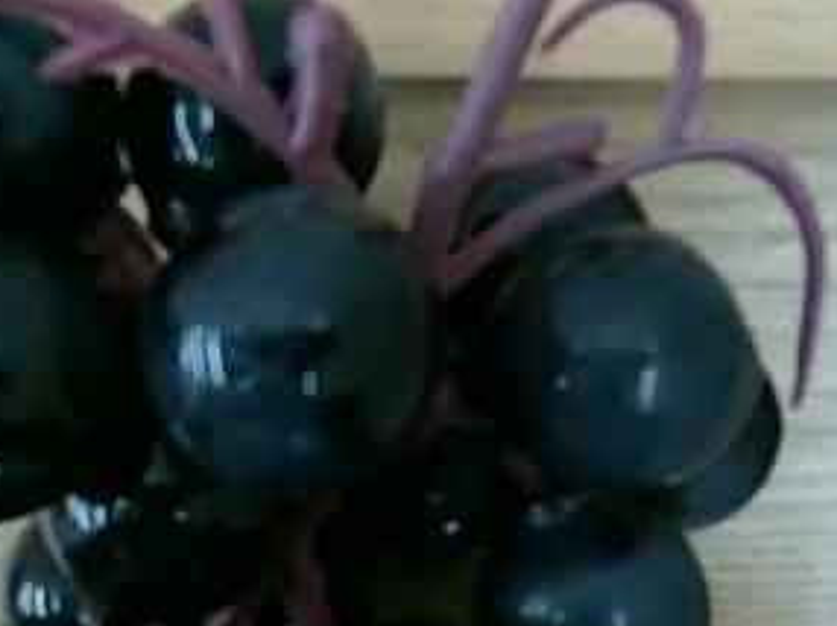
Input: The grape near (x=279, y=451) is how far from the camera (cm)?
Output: 7.1
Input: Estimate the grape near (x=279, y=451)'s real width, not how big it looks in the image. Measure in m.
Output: 0.019
